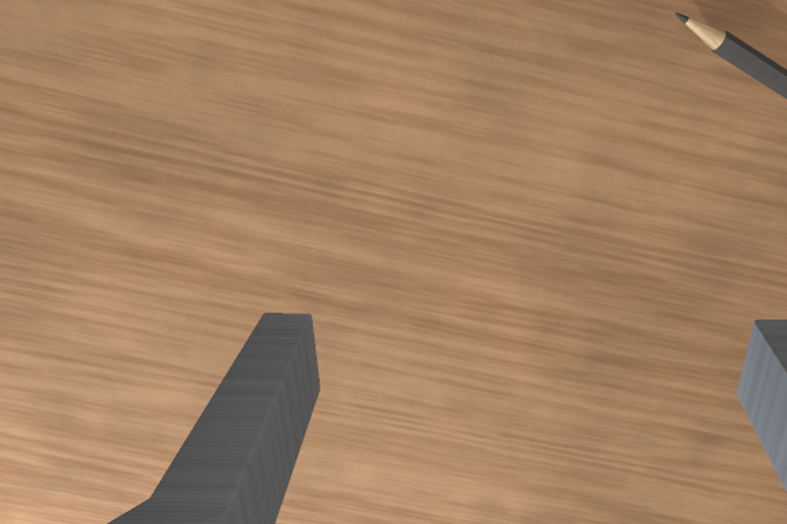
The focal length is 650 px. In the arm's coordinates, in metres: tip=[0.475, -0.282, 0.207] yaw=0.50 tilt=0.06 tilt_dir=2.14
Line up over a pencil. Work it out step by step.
Pencil: pixel (767, 72)
Spot straight below the gripper: (505, 118)
Offset right in the image ≈ 0.109 m
Offset up in the image ≈ 0.024 m
Image right, in the arm's axes = (cos(yaw), sin(yaw)) = (cos(0.50), sin(0.50)) = (0.878, 0.479)
Image up, in the arm's axes = (-sin(yaw), cos(yaw)) = (-0.479, 0.878)
Move = offset right · image right + offset up · image up = 0.109 · (0.878, 0.479) + 0.024 · (-0.479, 0.878) = (0.084, 0.073) m
Goal = tip + move = (0.475, -0.282) + (0.084, 0.073) = (0.559, -0.209) m
Length of the move = √(0.084² + 0.073²) = 0.111 m
Lined up already (within 0.02 m)? 0.111 ≥ 0.02, so no
